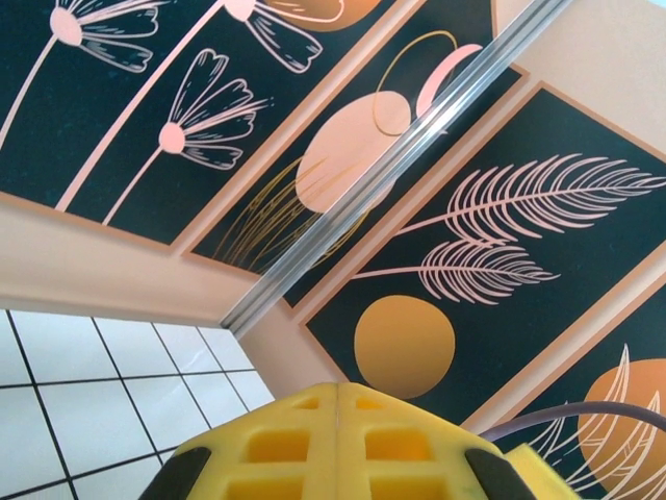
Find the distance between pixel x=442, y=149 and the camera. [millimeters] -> 765 mm
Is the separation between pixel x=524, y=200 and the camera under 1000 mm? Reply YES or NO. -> YES
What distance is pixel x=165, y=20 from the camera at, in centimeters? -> 37.4 cm
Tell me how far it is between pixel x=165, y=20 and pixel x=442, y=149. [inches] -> 20.9 in
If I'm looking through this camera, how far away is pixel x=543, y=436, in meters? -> 0.609 m
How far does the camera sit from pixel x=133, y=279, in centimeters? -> 58.7 cm
